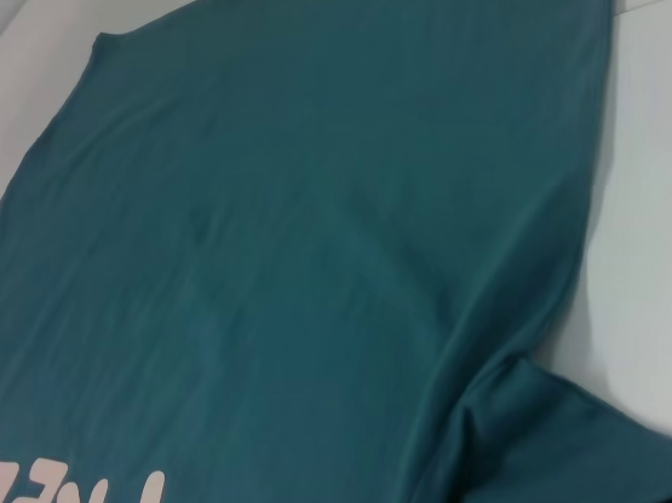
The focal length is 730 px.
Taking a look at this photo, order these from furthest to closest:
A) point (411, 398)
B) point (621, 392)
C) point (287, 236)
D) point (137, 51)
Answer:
point (137, 51) > point (287, 236) > point (411, 398) > point (621, 392)

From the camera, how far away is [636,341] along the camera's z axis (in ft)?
0.800

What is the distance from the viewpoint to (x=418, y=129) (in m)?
0.381

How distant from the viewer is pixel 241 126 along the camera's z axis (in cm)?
49.8

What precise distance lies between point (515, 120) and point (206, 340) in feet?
0.605

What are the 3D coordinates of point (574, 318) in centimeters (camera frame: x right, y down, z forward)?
(8.5, 2.4, 26.2)

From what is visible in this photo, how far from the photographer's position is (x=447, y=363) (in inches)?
10.65

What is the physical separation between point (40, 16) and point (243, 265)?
886mm

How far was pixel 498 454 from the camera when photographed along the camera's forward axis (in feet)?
0.786

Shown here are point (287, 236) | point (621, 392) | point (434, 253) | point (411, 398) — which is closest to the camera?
point (621, 392)

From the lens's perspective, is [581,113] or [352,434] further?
[581,113]

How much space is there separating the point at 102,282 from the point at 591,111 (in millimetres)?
312

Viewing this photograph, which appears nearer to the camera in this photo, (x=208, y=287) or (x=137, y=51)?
(x=208, y=287)

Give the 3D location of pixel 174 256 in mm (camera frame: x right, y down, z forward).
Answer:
(-96, 3, 440)

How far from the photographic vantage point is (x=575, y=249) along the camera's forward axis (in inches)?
10.92

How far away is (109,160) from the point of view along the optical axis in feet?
1.942

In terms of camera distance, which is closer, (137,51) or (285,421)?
(285,421)

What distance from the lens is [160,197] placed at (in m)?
0.501

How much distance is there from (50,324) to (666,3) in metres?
0.396

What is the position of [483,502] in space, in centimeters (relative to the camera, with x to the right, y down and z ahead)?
(4.7, 7.9, 23.3)

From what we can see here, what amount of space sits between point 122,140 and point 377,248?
337 millimetres

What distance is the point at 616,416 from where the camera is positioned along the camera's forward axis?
227mm

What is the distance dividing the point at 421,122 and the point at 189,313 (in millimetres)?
159
